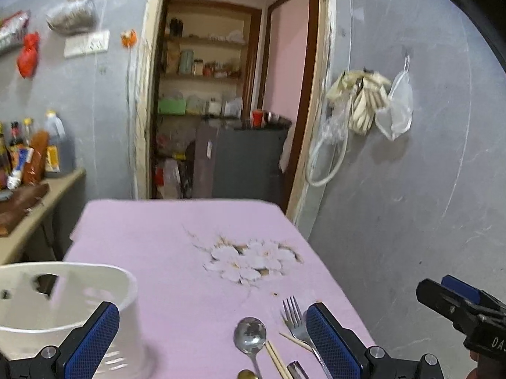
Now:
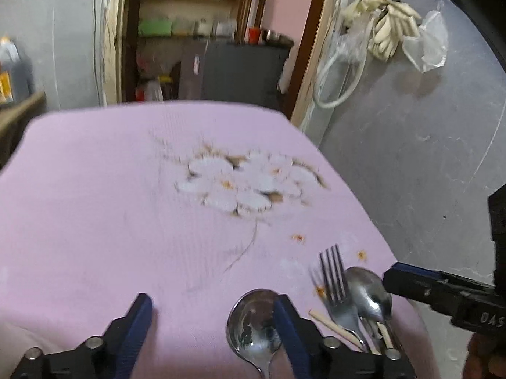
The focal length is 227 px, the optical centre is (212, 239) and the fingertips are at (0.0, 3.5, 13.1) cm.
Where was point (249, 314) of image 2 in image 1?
[244, 328]
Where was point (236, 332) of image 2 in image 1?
[239, 337]
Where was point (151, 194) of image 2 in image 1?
[188, 270]
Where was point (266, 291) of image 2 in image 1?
[254, 318]
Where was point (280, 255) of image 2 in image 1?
[264, 304]
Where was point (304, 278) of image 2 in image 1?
[277, 316]
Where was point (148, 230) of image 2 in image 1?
[190, 291]
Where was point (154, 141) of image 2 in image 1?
[187, 234]
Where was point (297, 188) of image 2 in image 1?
[279, 264]
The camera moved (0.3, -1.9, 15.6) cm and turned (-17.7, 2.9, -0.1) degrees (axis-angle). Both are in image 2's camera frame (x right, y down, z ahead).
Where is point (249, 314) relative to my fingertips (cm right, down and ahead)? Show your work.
In image 1: (244, 328)
Lens distortion: too large to triangulate
Depth by eye ~ 12.8 cm
Right of the camera ~ 2.2 cm
Down from the camera ~ 4.5 cm
Offset = (right, down, depth) - fingertips = (2.2, 4.5, 12.8) - (0.0, 3.5, 13.1) = (2.2, 1.0, -0.3) cm
Would the fingertips close on that exact spot? maybe
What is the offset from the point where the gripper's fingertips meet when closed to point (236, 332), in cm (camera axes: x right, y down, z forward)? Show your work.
In image 1: (239, 337)
Lens distortion: too large to triangulate
Depth by eye ~ 12.4 cm
Right of the camera ~ 1.4 cm
Down from the camera ~ 5.5 cm
Offset = (right, down, depth) - fingertips = (1.4, 5.5, 12.4) - (0.0, 3.5, 13.1) = (1.4, 2.0, -0.7) cm
Would the fingertips close on that exact spot? maybe
